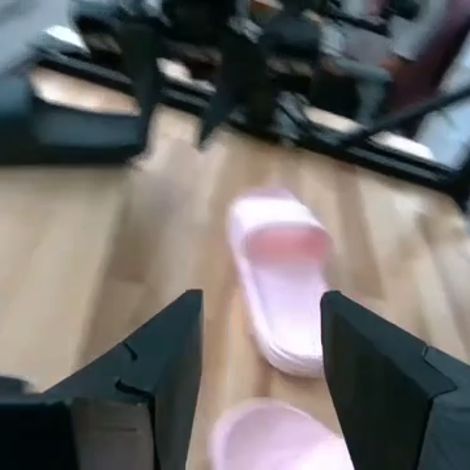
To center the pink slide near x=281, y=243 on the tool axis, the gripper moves 4.3 centimeters right and 10.2 centimeters down.
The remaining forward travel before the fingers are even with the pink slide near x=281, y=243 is 32.4 centimeters.
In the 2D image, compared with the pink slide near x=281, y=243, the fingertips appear lower.
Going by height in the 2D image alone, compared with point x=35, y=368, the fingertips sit higher.
